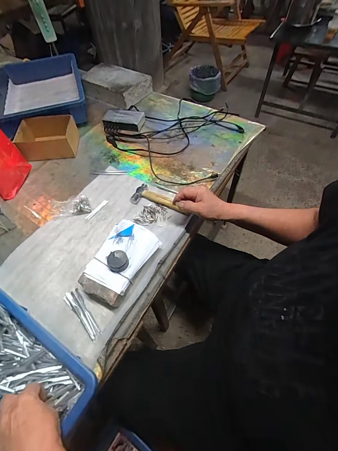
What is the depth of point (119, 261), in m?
0.43
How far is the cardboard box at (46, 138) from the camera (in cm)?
68.5
